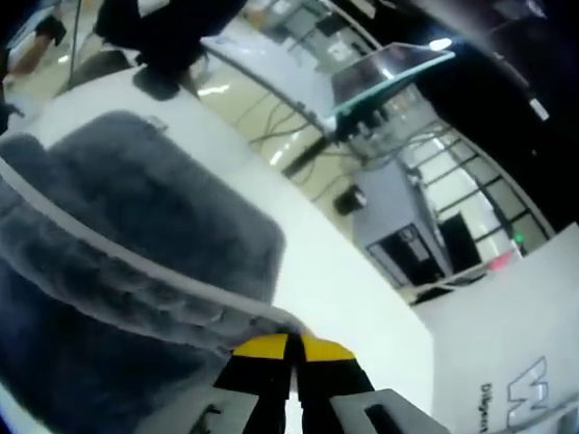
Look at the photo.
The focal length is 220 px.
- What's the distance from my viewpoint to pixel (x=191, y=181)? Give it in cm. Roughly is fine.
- Approx. 26 cm.
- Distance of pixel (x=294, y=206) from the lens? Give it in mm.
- Approx. 386 mm.
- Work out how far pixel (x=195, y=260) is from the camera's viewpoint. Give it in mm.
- Approx. 212 mm.
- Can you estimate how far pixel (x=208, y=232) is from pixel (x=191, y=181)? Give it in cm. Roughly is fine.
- Approx. 7 cm.
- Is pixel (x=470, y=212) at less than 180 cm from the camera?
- No.
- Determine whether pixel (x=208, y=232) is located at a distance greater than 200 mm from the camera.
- Yes.
